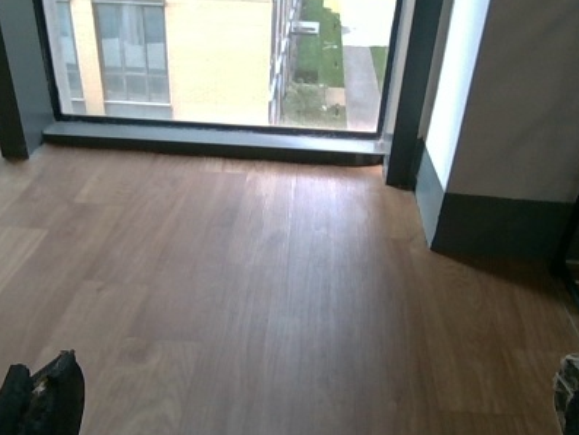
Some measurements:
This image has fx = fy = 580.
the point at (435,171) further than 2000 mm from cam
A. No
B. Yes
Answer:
A. No
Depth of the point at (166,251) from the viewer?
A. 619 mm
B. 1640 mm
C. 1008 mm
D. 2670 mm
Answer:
C. 1008 mm
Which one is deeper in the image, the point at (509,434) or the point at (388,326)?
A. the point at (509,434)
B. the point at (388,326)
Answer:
B. the point at (388,326)
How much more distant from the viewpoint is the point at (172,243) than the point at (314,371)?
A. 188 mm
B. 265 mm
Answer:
B. 265 mm
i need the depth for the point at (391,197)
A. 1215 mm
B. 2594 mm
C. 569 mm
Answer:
A. 1215 mm
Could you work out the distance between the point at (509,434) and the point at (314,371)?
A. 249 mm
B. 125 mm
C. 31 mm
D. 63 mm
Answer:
A. 249 mm
